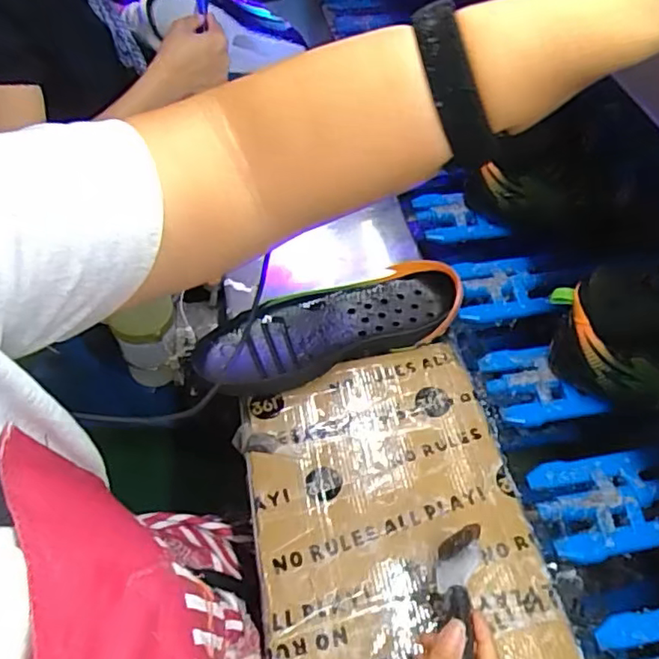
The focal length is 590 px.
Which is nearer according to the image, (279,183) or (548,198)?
(279,183)

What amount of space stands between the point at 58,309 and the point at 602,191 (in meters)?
0.663

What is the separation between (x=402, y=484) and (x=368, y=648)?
13.6cm

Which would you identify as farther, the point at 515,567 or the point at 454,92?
the point at 515,567

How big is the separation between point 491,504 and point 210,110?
0.403m

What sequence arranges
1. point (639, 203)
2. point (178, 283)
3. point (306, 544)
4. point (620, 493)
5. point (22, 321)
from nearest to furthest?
point (22, 321)
point (178, 283)
point (306, 544)
point (620, 493)
point (639, 203)

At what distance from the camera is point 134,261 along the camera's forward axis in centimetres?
25.7

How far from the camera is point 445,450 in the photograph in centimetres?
54.7

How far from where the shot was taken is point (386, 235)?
0.744 metres

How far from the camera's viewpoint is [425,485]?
528mm

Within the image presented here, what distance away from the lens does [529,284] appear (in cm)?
72.8

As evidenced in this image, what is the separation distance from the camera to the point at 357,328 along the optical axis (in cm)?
61.7

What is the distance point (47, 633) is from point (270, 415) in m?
0.365

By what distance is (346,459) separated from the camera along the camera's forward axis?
0.546 m

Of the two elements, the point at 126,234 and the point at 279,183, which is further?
the point at 279,183

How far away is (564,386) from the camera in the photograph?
63.1 centimetres

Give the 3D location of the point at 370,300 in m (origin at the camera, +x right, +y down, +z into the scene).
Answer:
(0.044, -0.031, 0.635)

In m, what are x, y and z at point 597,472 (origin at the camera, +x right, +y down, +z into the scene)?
(0.263, 0.140, 0.575)

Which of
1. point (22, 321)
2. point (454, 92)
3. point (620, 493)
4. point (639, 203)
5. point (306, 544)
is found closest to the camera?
point (22, 321)

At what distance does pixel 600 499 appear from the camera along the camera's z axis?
54.8cm

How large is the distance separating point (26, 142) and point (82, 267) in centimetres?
5.7

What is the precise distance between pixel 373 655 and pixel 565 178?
56.6 centimetres

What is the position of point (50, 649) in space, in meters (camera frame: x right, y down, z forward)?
(-0.100, 0.115, 0.210)
